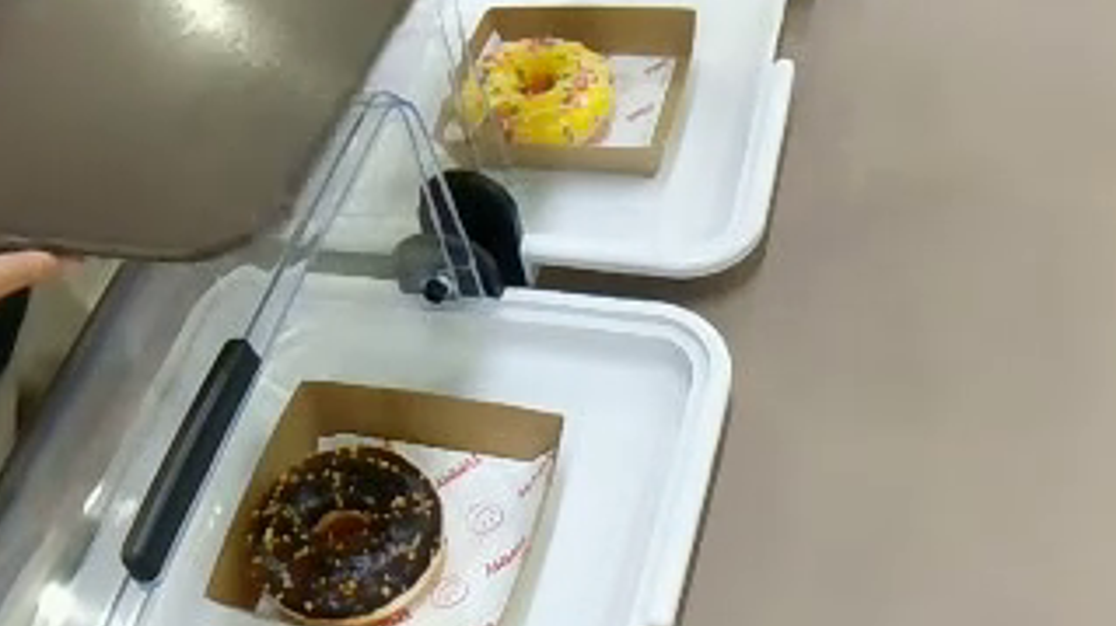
the chocolate donut seen at <348, 533> width (real):
3.5 inches
the chocolate donut seen at <348, 533> depth:
23.1 inches
